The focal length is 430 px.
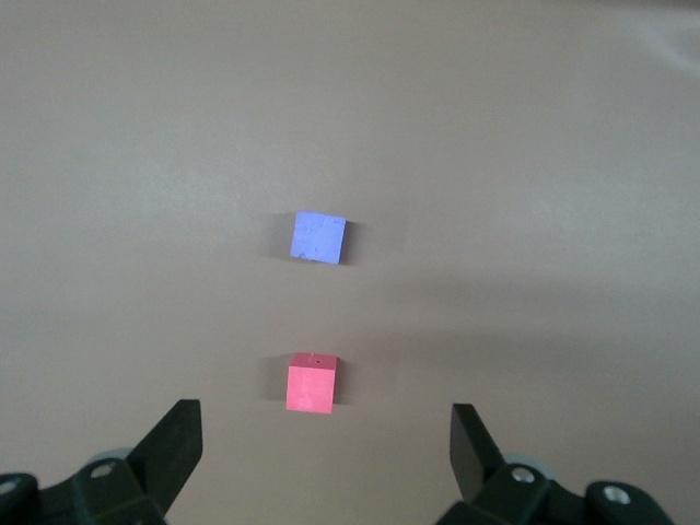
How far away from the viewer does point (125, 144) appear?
57.3 centimetres

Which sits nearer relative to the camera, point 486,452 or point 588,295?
point 486,452

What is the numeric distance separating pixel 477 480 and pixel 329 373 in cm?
43.6

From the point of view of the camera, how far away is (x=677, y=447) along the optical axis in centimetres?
61.9

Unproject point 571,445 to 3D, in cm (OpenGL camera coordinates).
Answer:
(32.0, -26.2, -61.7)

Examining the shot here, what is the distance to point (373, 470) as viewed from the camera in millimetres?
616

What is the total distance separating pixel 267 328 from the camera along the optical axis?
597 mm

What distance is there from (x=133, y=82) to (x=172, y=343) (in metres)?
0.361

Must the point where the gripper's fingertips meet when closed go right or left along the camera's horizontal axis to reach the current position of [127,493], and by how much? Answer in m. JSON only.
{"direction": "left", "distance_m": 0.041}

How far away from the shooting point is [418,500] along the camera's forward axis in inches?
24.43

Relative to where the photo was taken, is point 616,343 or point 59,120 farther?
point 616,343

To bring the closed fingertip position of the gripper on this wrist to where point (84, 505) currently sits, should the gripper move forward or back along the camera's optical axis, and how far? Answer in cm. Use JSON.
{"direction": "back", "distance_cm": 7.2}

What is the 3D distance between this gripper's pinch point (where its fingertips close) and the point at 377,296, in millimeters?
434

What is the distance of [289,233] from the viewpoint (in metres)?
0.586

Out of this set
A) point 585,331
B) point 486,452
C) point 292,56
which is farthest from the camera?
point 585,331

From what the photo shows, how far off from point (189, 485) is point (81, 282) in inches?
12.97

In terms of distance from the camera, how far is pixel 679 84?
57.9cm

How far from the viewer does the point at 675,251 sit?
597 mm

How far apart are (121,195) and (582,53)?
0.659 m

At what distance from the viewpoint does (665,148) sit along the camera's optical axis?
58.5cm

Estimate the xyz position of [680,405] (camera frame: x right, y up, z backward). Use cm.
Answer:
(47.9, -20.2, -61.5)

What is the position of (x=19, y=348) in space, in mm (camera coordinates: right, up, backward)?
(-472, -115, -593)

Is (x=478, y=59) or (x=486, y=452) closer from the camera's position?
(x=486, y=452)

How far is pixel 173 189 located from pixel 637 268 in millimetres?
660

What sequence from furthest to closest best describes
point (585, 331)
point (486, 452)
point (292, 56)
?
point (585, 331)
point (292, 56)
point (486, 452)

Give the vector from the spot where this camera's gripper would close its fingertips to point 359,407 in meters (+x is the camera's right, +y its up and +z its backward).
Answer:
(0.019, -0.139, -0.443)

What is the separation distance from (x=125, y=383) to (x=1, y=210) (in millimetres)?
291
